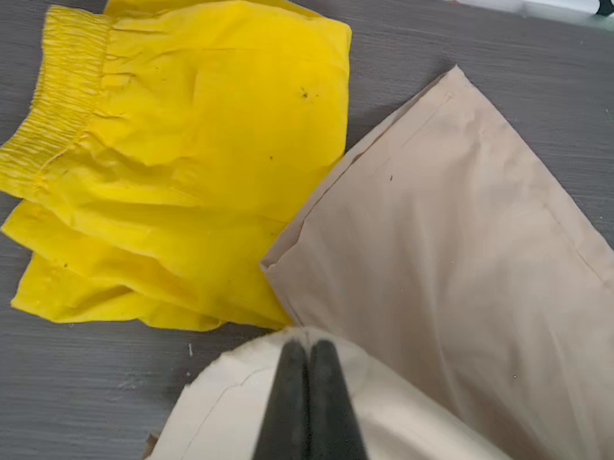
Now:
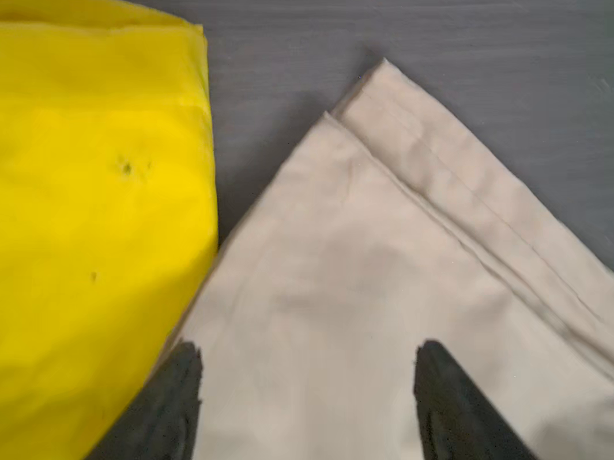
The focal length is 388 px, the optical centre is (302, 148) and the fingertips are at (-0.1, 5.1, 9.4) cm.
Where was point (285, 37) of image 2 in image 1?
[392, 44]
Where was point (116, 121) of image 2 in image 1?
[303, 67]
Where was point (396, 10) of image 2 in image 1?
[464, 39]
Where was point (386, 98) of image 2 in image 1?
[454, 89]
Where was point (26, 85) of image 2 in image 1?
[261, 39]
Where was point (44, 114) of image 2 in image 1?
[266, 57]
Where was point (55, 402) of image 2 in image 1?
[243, 217]
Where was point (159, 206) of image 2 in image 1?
[318, 120]
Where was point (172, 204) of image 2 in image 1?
[324, 120]
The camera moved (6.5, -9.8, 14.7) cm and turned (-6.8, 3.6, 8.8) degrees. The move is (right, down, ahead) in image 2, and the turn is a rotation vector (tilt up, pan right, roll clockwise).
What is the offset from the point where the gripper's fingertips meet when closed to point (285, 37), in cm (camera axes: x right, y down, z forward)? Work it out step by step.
Same point in image 1: (392, 44)
Lens distortion: small
With the camera's turn undone = (392, 44) rotated by (6.8, -3.6, -8.8) degrees = (349, -17)
Parallax in x = 349 - 285 = 64 px
Pixels from centre = 349 - 302 = 47 px
Depth = (focal length × move right - pixels from centre × move ahead) / parallax = (388 × 6.5 - 47 × 14.7) / 64 = (2522 - 690.9) / 64 = 1831.1 / 64 = 28.6 cm
Right of the camera ≈ -1.2 cm
Down from the camera ≈ -7.7 cm
Offset = (right, down, depth) - fingertips = (-1.2, -7.7, 28.6) - (-0.1, 5.1, 9.4) = (-1.1, -12.8, 19.2) cm
Would the fingertips close on that exact spot? no
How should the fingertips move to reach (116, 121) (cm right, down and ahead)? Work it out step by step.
Same point in image 1: (303, 67)
Lens distortion: small
With the camera's turn undone = (303, 67) rotated by (6.8, -3.6, -8.8) degrees = (262, 20)
Parallax in x = 262 - 116 = 146 px
Pixels from centre = 262 - 302 = -40 px
Depth = (focal length × move right - pixels from centre × move ahead) / parallax = (388 × 6.5 - (-40) × 14.7) / 146 = (2522 - (-588)) / 146 = 3110 / 146 = 21.3 cm
Right of the camera = (x - centre x) × depth / focal length = (116 - 302) × 21.3 / 388 = -10.2 cm
Down from the camera = (y - centre y) × depth / focal length = (121 - 148) × 21.3 / 388 = -1.5 cm
Offset = (right, down, depth) - fingertips = (-10.2, -1.5, 21.3) - (-0.1, 5.1, 9.4) = (-10.1, -6.6, 11.9) cm
Would the fingertips close on that exact spot? no
